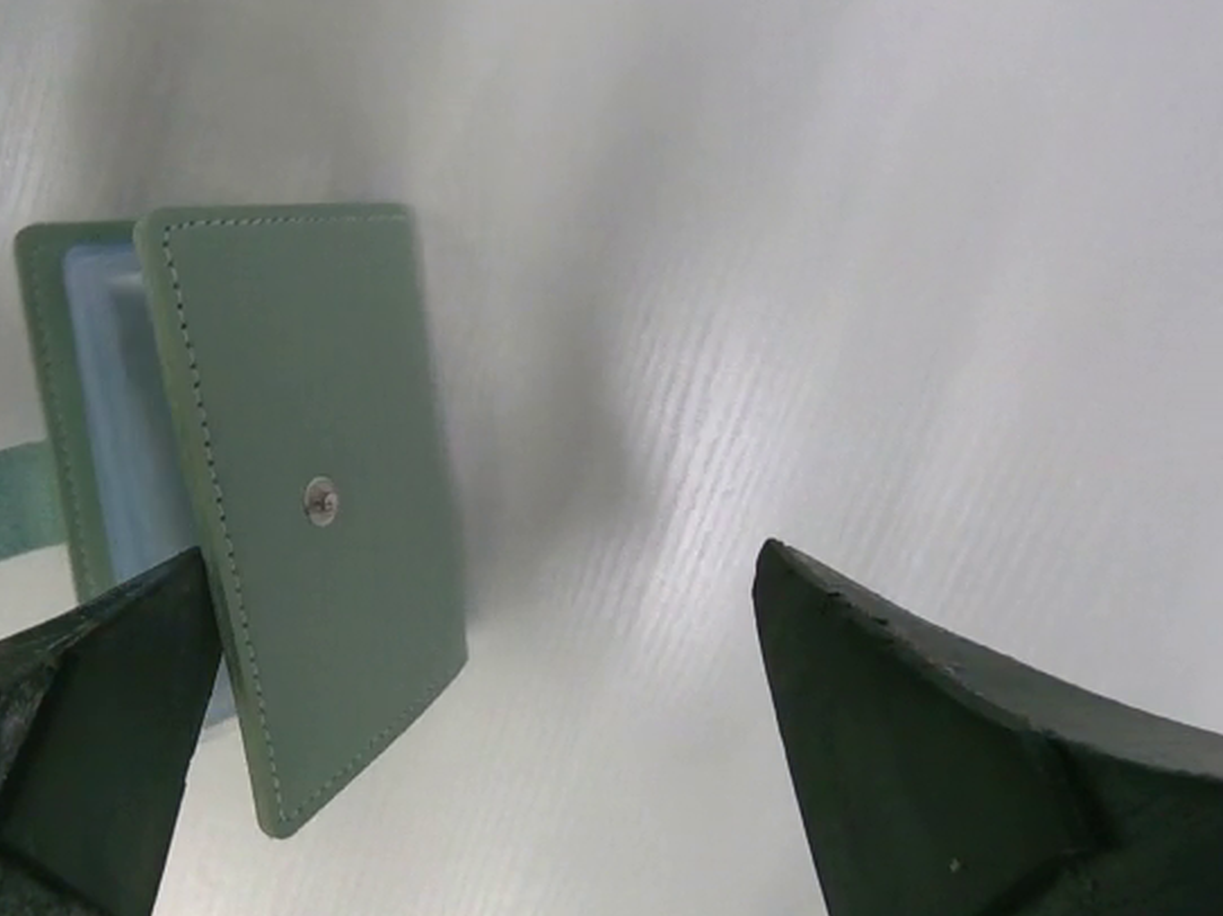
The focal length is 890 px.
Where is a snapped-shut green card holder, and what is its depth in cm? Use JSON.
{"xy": [235, 382], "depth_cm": 13.4}
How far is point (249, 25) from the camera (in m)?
0.190
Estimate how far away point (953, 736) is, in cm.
8.6
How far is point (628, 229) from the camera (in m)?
0.200
